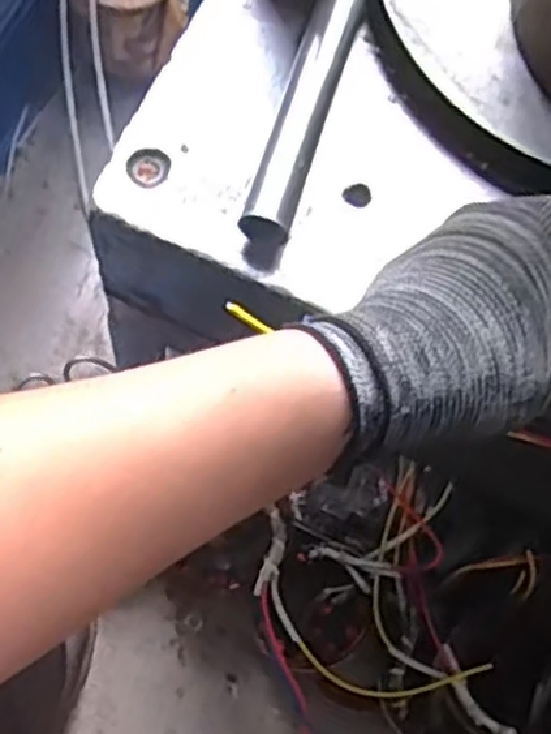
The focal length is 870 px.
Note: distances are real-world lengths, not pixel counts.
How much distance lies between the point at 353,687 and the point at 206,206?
0.454m

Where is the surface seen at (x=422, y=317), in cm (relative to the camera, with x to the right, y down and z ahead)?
(5.1, -1.6, 31.5)

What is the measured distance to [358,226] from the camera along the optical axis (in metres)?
0.434

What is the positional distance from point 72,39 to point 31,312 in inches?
10.54

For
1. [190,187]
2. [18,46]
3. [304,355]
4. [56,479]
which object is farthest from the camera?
[18,46]

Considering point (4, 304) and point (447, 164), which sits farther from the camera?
point (4, 304)

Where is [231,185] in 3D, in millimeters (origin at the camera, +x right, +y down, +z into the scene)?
(-22, -86, 436)

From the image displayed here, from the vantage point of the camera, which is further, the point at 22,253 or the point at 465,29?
the point at 22,253

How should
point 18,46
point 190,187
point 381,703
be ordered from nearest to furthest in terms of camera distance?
point 190,187 < point 381,703 < point 18,46

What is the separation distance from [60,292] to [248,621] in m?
0.389

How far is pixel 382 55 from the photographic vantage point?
0.470 m

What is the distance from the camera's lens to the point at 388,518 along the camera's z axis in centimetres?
73.2

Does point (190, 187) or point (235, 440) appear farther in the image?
point (190, 187)

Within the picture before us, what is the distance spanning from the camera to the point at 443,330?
311 mm

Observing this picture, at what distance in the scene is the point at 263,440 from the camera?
0.290 metres

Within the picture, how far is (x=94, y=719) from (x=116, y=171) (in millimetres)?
526

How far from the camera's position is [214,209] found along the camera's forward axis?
16.93 inches

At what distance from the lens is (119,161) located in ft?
1.428

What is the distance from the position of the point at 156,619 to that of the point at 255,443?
548mm

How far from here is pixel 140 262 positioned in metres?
0.450

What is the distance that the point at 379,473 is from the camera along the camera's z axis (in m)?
0.732

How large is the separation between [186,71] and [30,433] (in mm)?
251

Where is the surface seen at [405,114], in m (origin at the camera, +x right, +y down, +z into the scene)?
(0.064, -0.124, 0.460)
